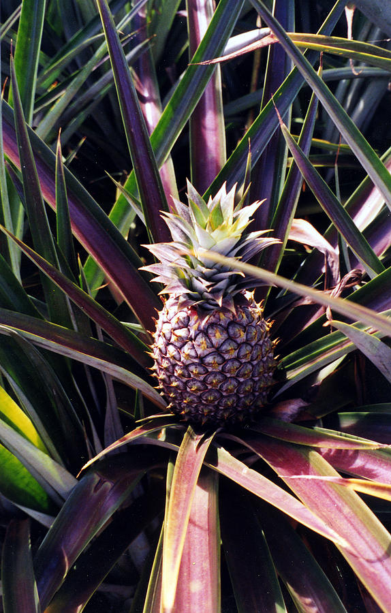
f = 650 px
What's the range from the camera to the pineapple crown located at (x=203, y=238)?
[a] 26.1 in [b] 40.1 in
[a] 26.1 in
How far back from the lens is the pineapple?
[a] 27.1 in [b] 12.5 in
[a] 27.1 in
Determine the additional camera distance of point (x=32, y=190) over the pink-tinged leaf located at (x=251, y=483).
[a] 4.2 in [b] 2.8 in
[a] 4.2 in
